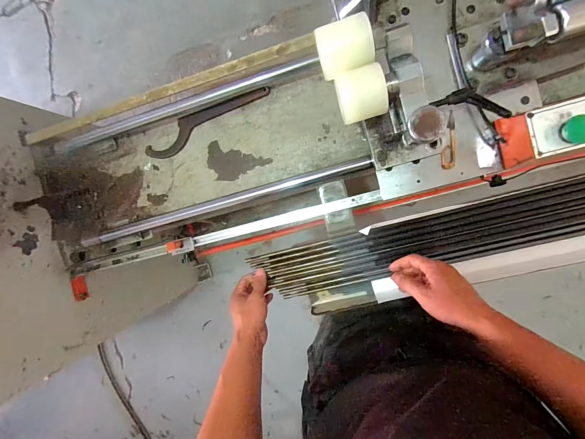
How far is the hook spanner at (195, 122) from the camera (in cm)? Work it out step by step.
Edges: (154, 158), (266, 86)
Actual size ≈ 30.9 cm
Apparent size = √((266 − 154)² + (158 − 86)²) = 133 px
Focal length ≈ 300 px
Distance from the camera = focal length × actual size / apparent size = 300 × 30.9 / 133 = 69.7 cm
